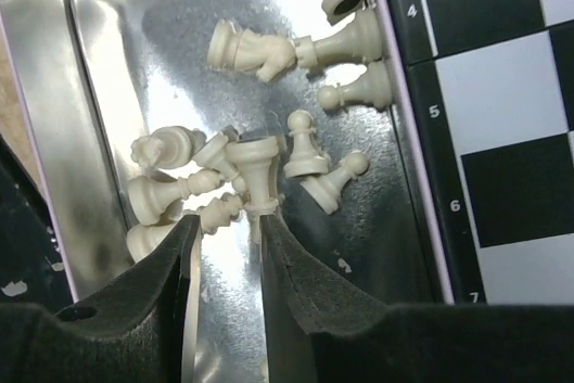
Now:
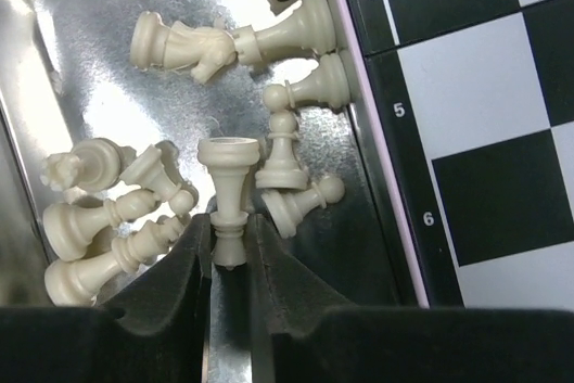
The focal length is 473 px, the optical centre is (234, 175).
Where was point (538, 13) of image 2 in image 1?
[562, 32]
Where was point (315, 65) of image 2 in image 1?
[363, 70]
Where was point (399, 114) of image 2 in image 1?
[434, 115]
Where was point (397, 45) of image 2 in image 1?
[435, 56]
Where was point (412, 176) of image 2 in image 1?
[443, 168]
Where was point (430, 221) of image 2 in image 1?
[456, 208]
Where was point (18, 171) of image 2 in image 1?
[106, 150]
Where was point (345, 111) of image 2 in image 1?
[388, 110]
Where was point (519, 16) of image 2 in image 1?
[545, 34]
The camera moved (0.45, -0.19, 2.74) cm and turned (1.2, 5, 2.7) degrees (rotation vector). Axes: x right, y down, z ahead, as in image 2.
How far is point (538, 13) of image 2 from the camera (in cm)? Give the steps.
In image 1: (562, 32)
Lens distortion: small
Corrected for the turn = (562, 32) rotated by (-1.2, -5, -2.7) degrees = (496, 37)
Shift in x = 496 - 538 = -42 px
Pixels from centre = 496 - 234 = 262 px
Depth = (focal length × move right - pixels from centre × move ahead) / shift = (473 × 0.45 - 262 × 2.74) / (-42) = (212.85 - 717.88) / (-42) = -505.03 / (-42) = 12.0 cm
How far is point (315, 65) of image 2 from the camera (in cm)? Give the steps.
In image 1: (363, 70)
Lens distortion: small
Corrected for the turn = (363, 70) rotated by (-1.2, -5, -2.7) degrees = (314, 77)
Shift in y = 77 - 65 = 12 px
Pixels from centre = 77 - 175 = -98 px
Depth = (focal length × move down - pixels from centre × move ahead) / shift = (473 × (-0.19) - (-98) × 2.74) / 12 = (-89.87 - (-268.52)) / 12 = 178.65 / 12 = 14.9 cm
